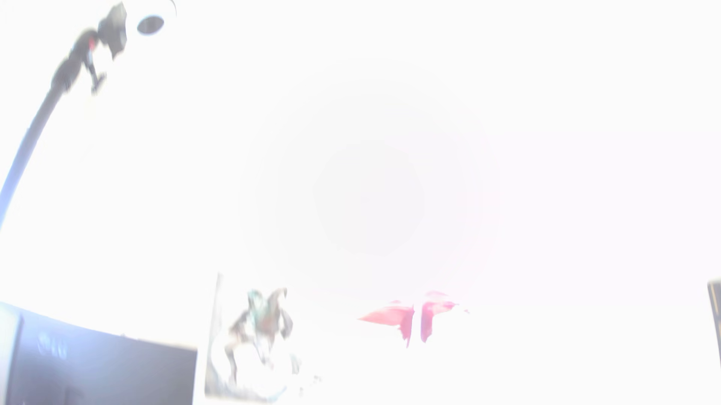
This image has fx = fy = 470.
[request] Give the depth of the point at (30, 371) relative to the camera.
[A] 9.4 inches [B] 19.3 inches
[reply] B
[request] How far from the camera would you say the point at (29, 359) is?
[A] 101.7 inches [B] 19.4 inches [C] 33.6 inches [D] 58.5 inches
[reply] B
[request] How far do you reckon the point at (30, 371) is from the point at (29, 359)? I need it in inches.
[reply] 0.9 inches
